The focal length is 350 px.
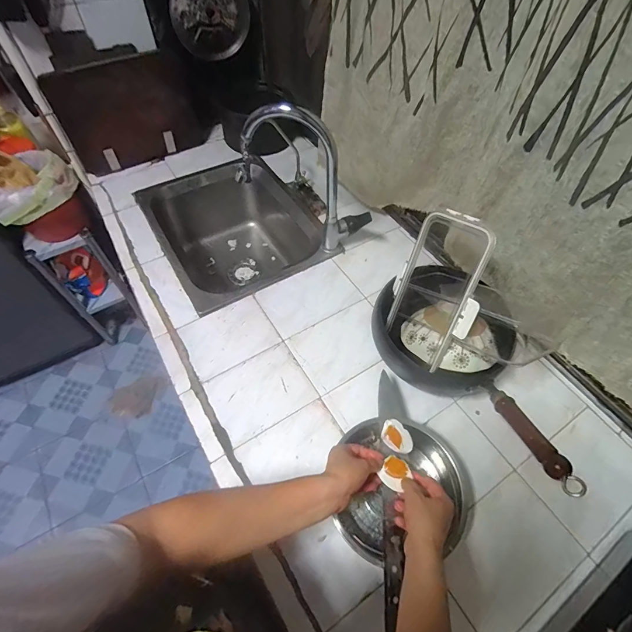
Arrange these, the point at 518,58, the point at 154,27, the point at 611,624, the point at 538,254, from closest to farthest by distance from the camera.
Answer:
the point at 611,624
the point at 518,58
the point at 538,254
the point at 154,27

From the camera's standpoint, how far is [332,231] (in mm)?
852

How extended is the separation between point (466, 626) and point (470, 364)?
0.395 m

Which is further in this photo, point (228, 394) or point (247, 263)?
point (247, 263)

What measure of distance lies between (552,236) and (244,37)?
43.69 inches

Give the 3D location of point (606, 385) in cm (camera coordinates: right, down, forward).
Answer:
(52.7, 12.5, 64.4)

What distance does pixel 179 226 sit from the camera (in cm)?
112.9

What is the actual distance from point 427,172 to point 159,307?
674 mm

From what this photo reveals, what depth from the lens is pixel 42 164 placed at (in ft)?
3.201

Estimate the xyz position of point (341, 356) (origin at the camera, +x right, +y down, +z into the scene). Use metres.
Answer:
(0.054, 0.085, 0.752)

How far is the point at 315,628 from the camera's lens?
51.0cm

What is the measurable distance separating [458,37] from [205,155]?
0.808m

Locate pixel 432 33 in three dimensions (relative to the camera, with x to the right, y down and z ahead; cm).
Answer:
(19.9, -48.4, 60.5)

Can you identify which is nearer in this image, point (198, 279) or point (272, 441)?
point (272, 441)

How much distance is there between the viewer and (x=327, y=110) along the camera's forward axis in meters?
0.862

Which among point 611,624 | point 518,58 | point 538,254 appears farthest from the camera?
point 538,254

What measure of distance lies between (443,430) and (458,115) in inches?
23.75

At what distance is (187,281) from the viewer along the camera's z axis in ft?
2.700

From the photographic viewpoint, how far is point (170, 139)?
1057 millimetres

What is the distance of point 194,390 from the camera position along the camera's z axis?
700mm

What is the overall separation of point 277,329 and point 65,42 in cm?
83.8

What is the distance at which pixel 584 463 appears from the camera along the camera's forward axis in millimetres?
641

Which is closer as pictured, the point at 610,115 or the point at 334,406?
the point at 610,115
